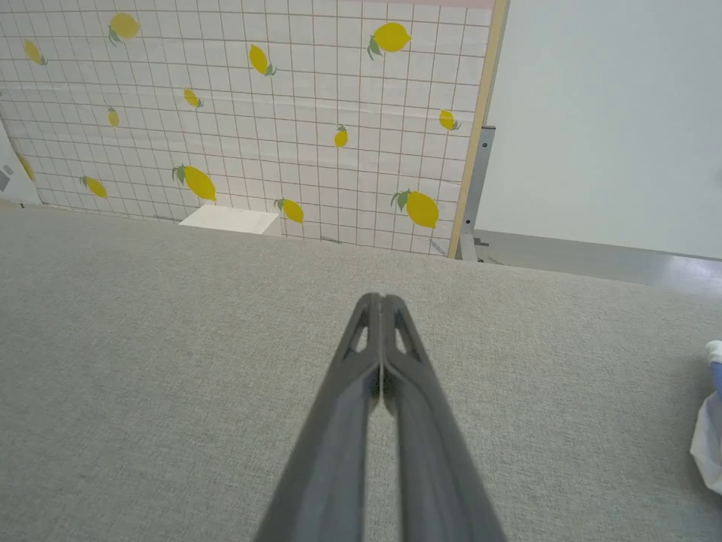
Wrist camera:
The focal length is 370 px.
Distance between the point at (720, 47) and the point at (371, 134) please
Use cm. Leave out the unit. 77.9
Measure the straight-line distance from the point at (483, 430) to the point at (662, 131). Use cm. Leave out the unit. 99.7
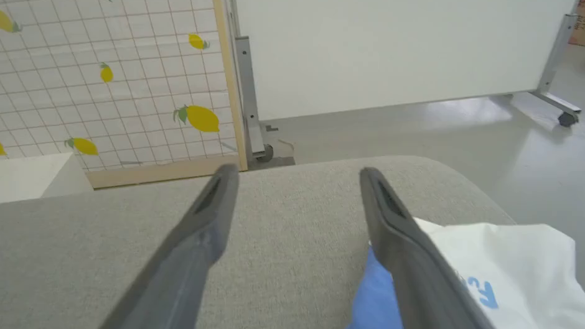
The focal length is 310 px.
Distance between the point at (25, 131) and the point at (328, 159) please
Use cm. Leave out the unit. 87.3
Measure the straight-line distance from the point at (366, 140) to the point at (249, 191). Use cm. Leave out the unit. 81.7
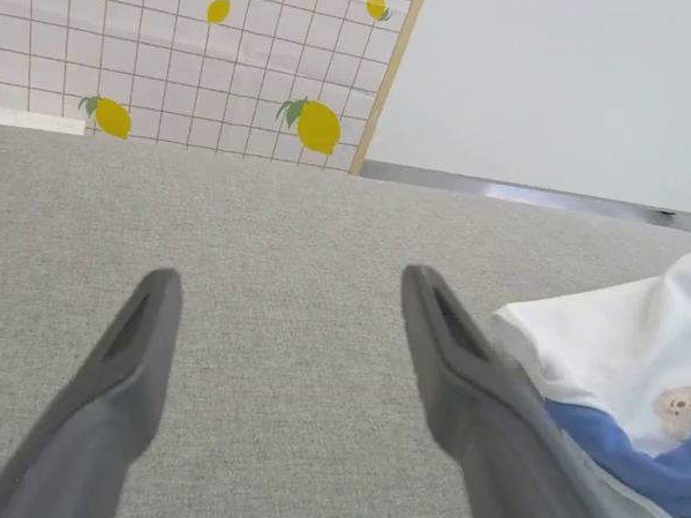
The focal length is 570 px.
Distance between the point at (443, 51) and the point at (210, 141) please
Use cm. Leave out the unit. 51.2
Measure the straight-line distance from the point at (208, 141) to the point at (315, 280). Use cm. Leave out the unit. 67.1
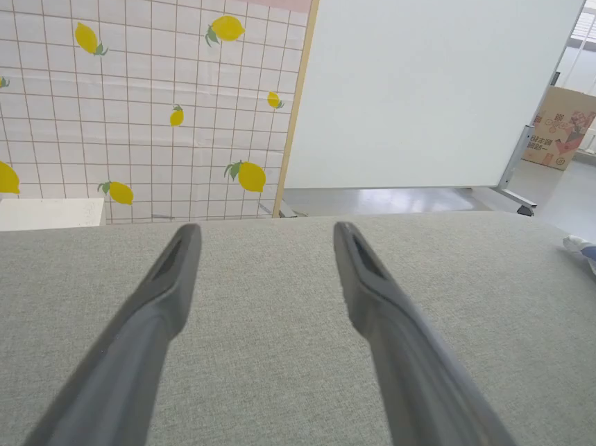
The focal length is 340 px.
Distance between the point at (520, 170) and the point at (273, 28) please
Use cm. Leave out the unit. 221.7
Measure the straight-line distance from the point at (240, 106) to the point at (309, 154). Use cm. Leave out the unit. 39.7
